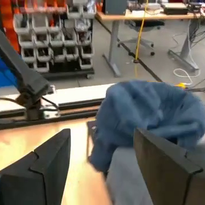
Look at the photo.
Question: How far is the blue hat @ (151, 114) in front of your fingers, counting only the gripper's forward direction? I need it in inches. Just the number.
Answer: 6.2

Question: Tell me the sideways offset of the blue hat @ (151, 114) relative to the end effector. I need it in inches.
Answer: right: 3.6

